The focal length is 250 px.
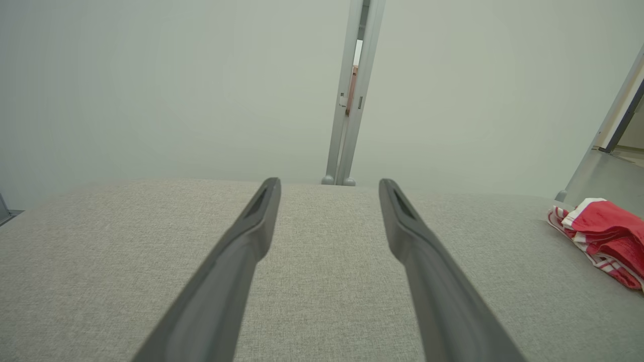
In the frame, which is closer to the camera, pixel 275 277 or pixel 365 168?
pixel 275 277

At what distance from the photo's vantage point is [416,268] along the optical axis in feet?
0.235

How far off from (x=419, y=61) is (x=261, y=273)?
66.9 centimetres

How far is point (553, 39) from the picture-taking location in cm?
68.3

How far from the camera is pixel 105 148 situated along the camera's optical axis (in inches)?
26.06

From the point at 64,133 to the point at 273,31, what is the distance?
62.9 cm

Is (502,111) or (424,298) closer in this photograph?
(424,298)

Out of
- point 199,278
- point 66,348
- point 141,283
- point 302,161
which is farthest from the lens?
point 302,161

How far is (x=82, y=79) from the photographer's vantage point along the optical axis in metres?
0.581

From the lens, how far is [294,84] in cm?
66.1

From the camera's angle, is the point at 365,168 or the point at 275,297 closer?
the point at 275,297

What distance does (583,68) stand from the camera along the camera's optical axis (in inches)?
28.79

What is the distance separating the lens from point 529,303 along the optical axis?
0.866ft

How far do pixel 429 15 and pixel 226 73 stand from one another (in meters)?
0.545

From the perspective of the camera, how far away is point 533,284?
0.291 meters

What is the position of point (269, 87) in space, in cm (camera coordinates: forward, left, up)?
(65.6, 13.9, 23.0)

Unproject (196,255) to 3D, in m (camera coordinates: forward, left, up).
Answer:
(0.269, 0.139, -0.092)

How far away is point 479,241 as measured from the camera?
1.160ft

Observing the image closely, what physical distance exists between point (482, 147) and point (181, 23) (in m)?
0.943

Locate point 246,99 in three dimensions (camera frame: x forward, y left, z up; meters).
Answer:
(0.661, 0.203, 0.198)

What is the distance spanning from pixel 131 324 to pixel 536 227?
0.588 metres

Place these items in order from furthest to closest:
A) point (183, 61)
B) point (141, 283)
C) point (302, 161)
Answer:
point (302, 161) > point (183, 61) > point (141, 283)
